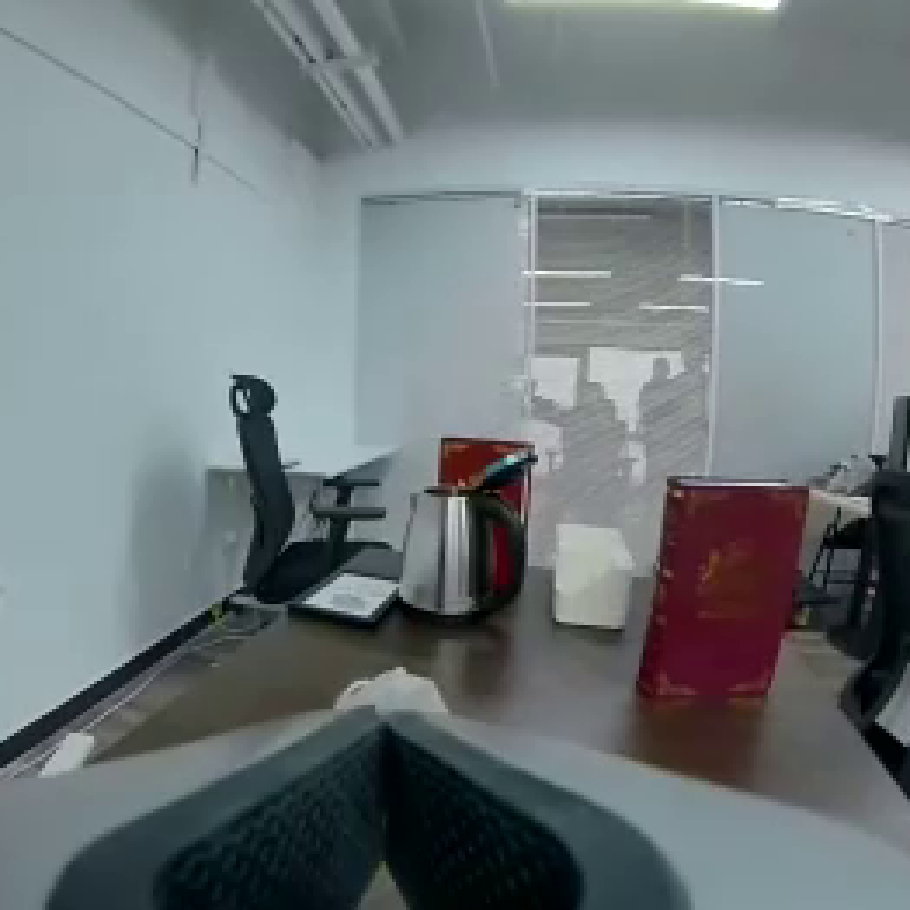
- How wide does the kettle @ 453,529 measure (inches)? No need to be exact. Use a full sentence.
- The kettle @ 453,529 is approximately 8 inches in width.
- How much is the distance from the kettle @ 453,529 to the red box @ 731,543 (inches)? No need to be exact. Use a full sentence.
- Taking depth into account, the kettle @ 453,529 and the red box @ 731,543 are 15 inches apart.
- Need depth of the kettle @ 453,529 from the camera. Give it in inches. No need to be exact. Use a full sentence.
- The kettle @ 453,529 has a depth from the camera of 31 inches.
